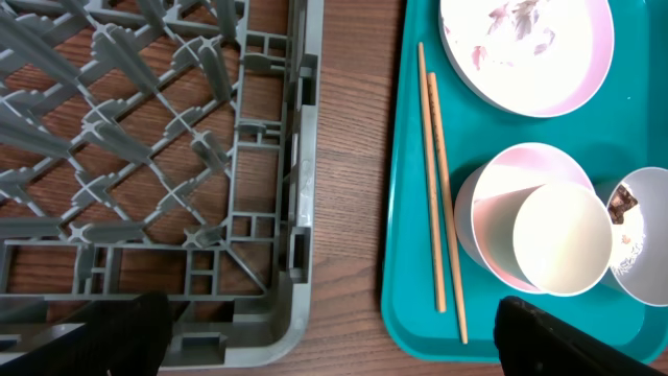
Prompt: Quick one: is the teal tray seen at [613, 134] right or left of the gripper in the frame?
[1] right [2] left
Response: 1

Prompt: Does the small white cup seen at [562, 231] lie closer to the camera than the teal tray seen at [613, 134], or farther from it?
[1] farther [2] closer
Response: 2

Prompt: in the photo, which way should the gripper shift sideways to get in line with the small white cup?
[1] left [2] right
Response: 2

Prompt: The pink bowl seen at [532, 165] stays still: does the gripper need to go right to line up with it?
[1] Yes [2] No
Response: 1

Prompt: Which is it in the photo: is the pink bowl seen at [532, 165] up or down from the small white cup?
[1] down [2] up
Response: 2

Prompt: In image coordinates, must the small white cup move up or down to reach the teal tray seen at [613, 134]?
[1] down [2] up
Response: 2

